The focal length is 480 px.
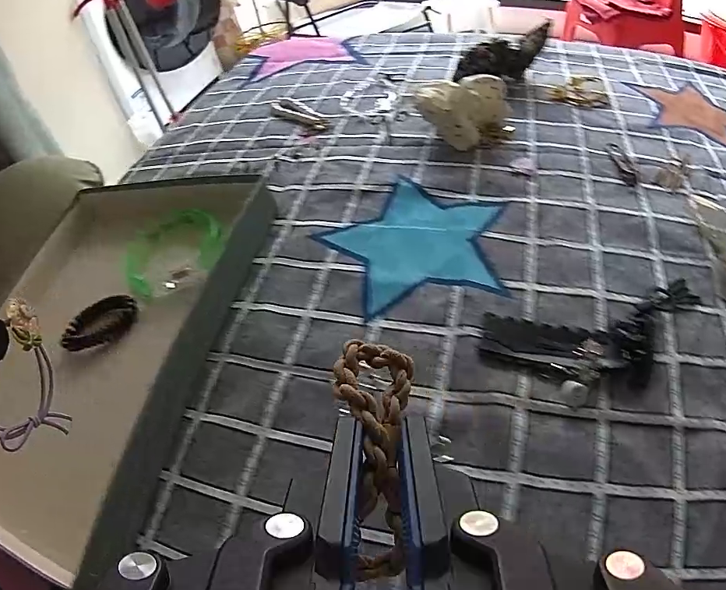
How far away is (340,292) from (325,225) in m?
0.065

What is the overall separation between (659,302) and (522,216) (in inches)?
4.30

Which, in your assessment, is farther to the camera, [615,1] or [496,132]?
[615,1]

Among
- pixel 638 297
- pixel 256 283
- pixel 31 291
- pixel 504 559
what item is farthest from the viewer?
pixel 31 291

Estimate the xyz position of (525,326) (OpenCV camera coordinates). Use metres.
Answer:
(0.087, 0.017, 0.247)

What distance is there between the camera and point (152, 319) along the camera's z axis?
0.988 feet

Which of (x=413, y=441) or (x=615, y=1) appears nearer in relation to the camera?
(x=413, y=441)

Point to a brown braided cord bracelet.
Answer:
[378, 404]

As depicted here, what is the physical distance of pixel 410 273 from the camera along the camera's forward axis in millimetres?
292

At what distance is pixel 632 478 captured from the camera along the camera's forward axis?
18.7 centimetres

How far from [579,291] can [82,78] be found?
1.257 m

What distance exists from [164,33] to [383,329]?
1.815 m

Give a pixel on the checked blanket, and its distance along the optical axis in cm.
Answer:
(655, 521), 17.2 cm

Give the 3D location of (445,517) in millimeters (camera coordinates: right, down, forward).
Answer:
(15, 39, 77)

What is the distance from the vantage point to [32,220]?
0.560m

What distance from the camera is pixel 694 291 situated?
246 millimetres

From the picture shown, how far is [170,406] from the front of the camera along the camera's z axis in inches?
9.48

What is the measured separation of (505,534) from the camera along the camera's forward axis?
0.229 ft

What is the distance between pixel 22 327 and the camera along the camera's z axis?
16.2cm
